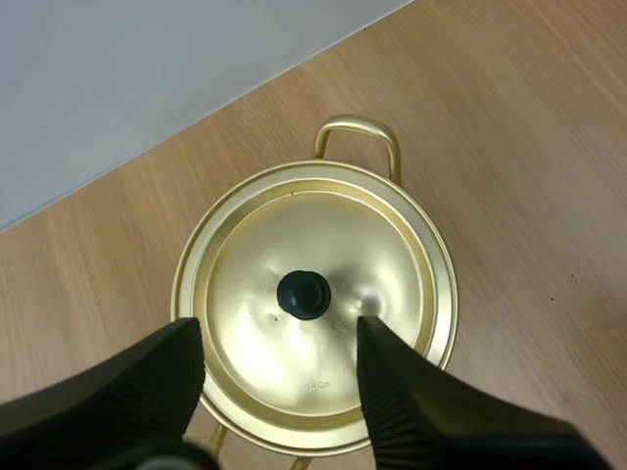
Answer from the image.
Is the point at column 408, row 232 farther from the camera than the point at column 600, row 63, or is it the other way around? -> The point at column 600, row 63 is further away.
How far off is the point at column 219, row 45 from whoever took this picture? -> 28.3 cm from the camera.
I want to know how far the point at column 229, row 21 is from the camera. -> 26.8 cm from the camera.
